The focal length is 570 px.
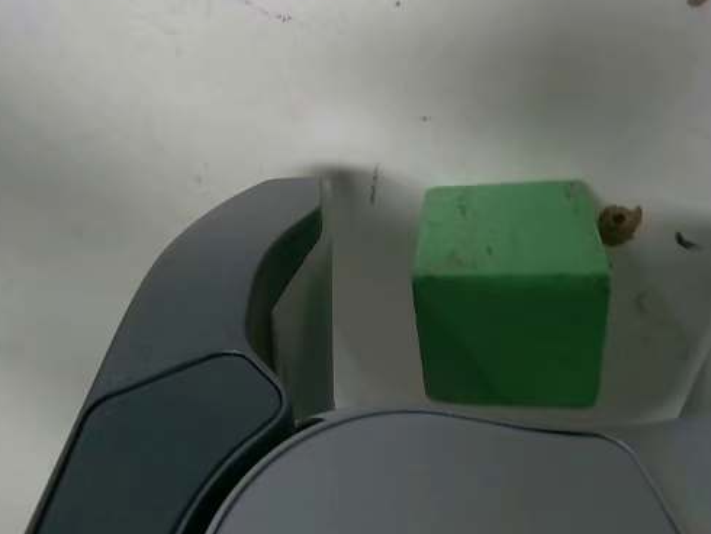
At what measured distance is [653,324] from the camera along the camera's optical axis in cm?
16.2

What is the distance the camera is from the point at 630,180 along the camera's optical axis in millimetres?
141

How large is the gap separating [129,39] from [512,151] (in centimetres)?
10.2

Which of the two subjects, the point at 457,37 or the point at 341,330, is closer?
the point at 457,37

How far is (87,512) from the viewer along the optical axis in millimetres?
60

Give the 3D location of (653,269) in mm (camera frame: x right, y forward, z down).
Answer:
(77, 153, 1)

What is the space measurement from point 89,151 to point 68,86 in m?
0.020

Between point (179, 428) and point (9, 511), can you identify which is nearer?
point (179, 428)

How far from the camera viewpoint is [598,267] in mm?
112

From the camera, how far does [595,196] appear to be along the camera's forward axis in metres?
0.145

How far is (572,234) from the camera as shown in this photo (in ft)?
0.399

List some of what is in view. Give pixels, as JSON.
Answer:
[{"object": "cube", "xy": [512, 292]}]

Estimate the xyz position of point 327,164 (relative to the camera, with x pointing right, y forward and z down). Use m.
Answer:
(-0.008, 0.153, -0.028)

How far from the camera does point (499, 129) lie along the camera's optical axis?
0.140 metres

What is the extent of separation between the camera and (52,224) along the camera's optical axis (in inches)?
7.19

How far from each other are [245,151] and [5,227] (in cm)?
9.8

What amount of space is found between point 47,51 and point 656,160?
0.520 ft

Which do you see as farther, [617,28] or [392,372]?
[392,372]
